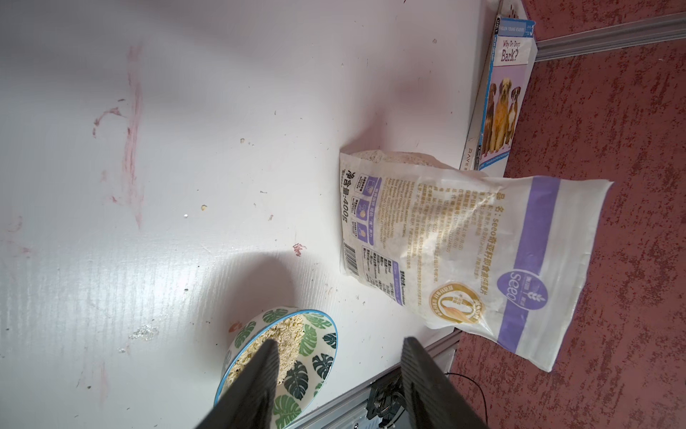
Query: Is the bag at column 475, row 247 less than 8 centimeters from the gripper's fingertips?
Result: no
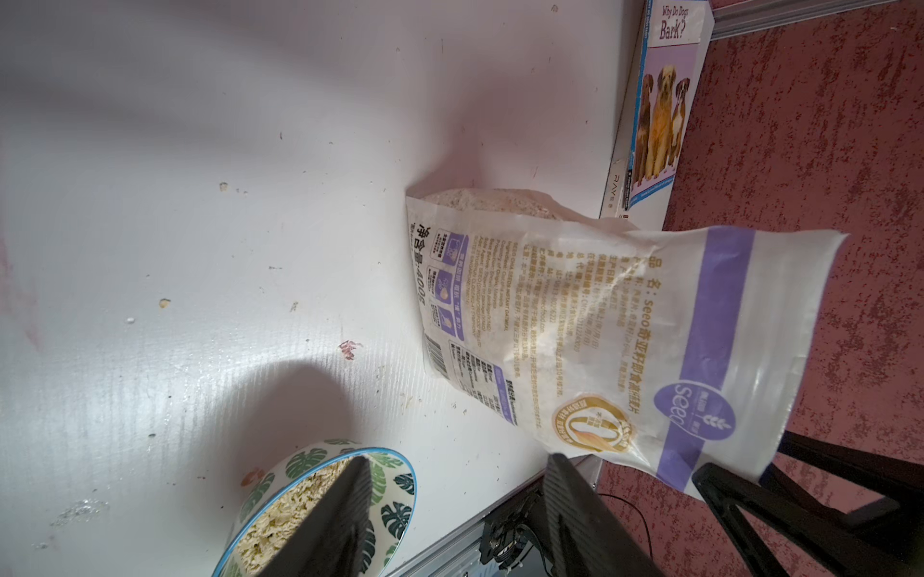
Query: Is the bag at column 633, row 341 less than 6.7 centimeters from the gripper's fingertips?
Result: no
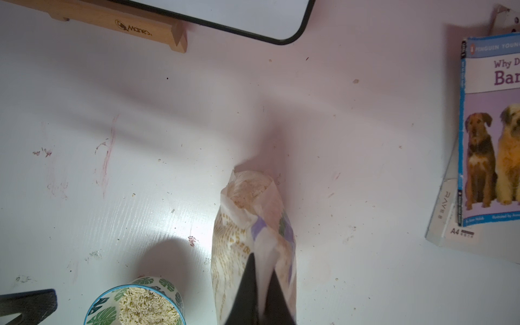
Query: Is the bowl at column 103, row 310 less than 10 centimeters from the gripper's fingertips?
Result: no
